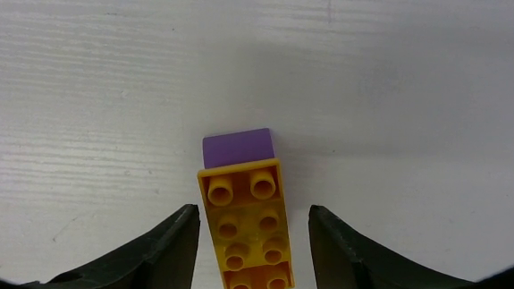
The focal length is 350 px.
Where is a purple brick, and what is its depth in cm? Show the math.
Position in the image: (236, 148)
Edge pixels: (203, 153), (272, 143)
Size in the image = sqrt((272 - 203)**2 + (153 - 143)**2) = 70 px
True size ~ 3.0 cm
Distance = focal length * true size / size in the image = 350 * 3.0 / 70 = 15.0 cm
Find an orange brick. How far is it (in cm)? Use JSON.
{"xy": [245, 232], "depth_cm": 14.2}
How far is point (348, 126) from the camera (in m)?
0.168
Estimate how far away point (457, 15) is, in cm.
15.0
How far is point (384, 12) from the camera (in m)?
0.147
